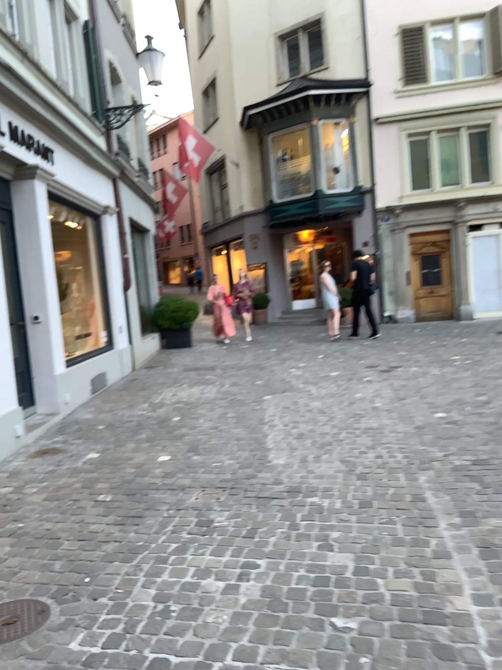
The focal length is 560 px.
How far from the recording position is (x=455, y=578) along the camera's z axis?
2428 millimetres

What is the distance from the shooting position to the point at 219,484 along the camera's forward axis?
368 centimetres

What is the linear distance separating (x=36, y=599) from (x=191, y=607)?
708 millimetres

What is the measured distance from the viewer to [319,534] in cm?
290

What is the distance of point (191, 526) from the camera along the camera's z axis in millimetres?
3082

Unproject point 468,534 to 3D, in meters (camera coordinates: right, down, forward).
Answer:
(1.09, 1.03, 2.82)

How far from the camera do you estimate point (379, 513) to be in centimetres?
311

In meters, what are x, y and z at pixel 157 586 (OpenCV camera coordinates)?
(-0.41, 1.15, 2.50)

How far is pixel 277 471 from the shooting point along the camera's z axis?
3.86 meters

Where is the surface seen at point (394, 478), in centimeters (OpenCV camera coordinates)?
(92, 96, 358)

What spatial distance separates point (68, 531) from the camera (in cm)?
312

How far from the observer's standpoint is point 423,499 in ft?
10.6

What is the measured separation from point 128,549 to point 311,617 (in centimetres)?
108

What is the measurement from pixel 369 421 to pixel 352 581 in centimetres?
259

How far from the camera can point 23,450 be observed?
4738 mm
